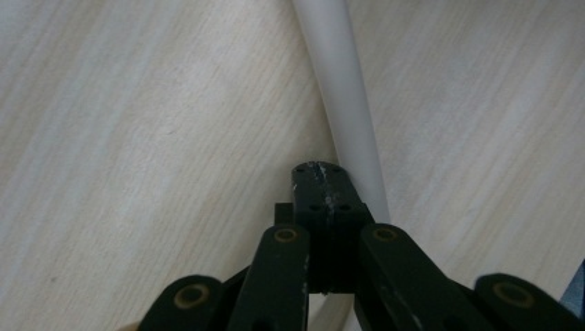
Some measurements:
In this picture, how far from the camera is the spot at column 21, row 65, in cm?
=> approximately 9.8 cm
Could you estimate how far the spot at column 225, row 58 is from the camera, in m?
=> approximately 0.106 m
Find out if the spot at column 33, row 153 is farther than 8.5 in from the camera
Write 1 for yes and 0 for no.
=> 0
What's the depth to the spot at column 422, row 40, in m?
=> approximately 0.113 m
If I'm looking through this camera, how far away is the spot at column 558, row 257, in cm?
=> approximately 13.0 cm
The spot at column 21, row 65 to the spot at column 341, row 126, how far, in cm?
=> approximately 10.7 cm
